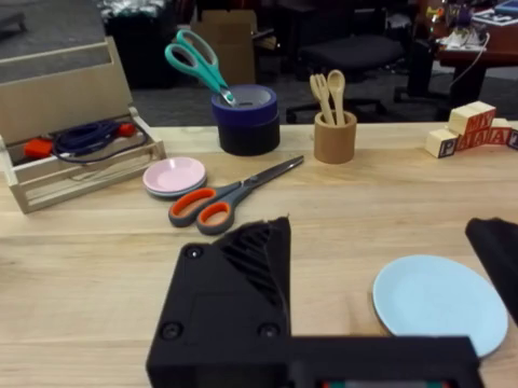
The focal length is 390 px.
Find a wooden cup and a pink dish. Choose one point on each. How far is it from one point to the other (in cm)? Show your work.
Wooden cup: pixel (335, 138), depth ≈ 53.8 cm
Pink dish: pixel (175, 174), depth ≈ 52.5 cm
Gap in the image plane ≈ 22.1 cm
Depth gap = 53.8 - 52.5 = 1.3 cm
Distance = √(gap in the image plane² + depth gap²) = √(22.1² + 1.3²) = 22.1 cm
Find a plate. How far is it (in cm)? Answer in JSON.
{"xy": [436, 301], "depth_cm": 36.1}
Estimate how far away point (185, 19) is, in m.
3.23
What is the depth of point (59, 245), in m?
0.43
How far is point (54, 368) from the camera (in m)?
0.32
